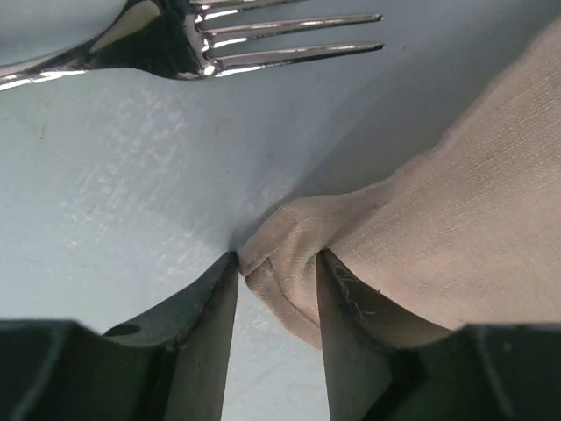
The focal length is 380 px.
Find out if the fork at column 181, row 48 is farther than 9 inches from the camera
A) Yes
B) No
B)
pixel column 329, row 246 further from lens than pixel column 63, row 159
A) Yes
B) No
A)
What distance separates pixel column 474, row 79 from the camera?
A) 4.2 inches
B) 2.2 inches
A)
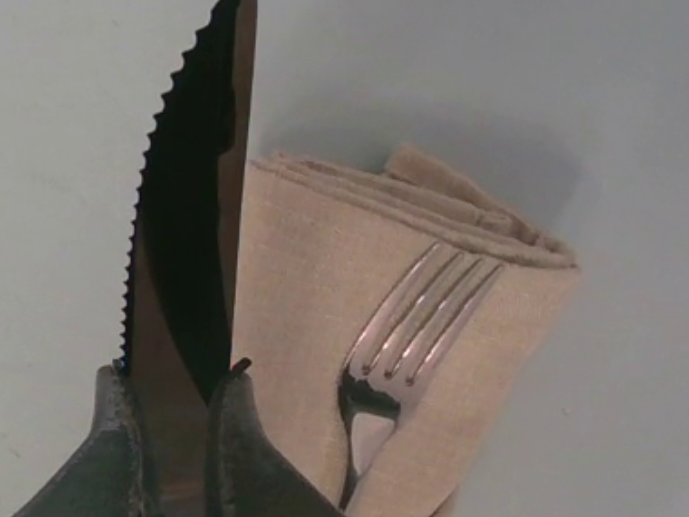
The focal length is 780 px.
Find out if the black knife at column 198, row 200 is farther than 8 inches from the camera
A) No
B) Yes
A)
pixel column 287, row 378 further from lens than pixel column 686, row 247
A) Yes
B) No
B)
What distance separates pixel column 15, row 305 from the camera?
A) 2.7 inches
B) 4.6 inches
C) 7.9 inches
C)
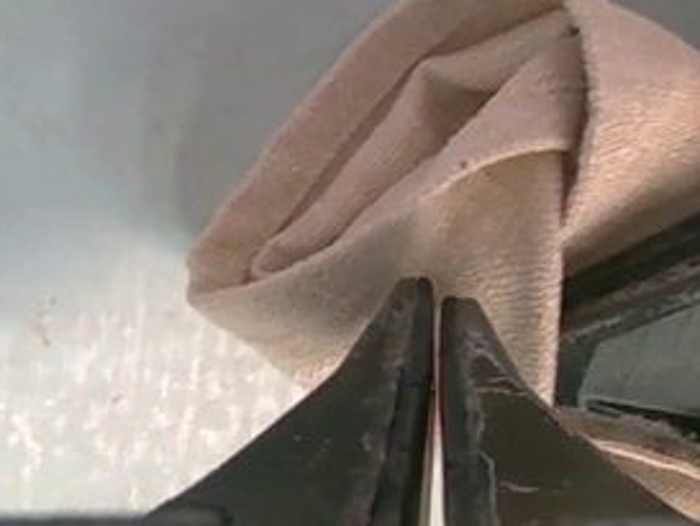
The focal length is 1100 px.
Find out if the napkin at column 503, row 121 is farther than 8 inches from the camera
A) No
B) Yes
A)
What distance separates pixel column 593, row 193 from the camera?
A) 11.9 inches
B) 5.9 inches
B)
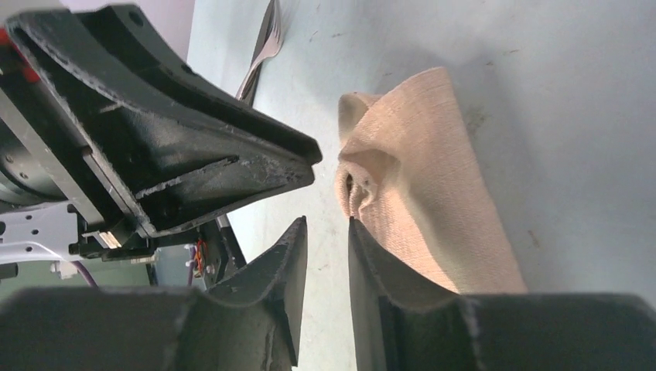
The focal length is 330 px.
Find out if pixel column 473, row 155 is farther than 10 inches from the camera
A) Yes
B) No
B)
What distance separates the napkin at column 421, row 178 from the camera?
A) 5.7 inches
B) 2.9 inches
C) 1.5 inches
A)
